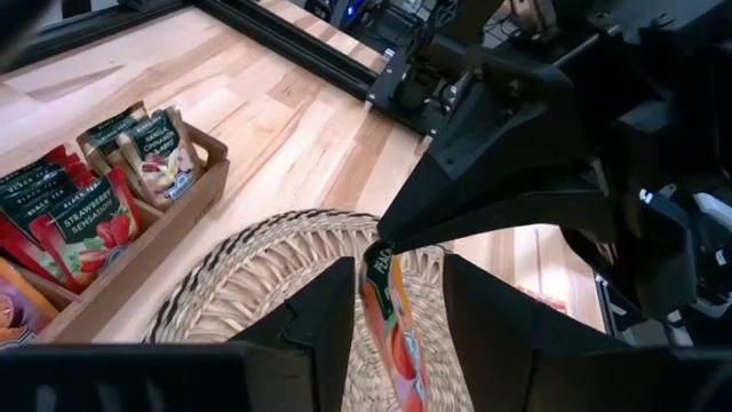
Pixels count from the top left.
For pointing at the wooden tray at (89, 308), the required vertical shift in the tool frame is down.
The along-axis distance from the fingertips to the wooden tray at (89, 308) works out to 9cm.
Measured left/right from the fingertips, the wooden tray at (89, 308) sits 18cm left.
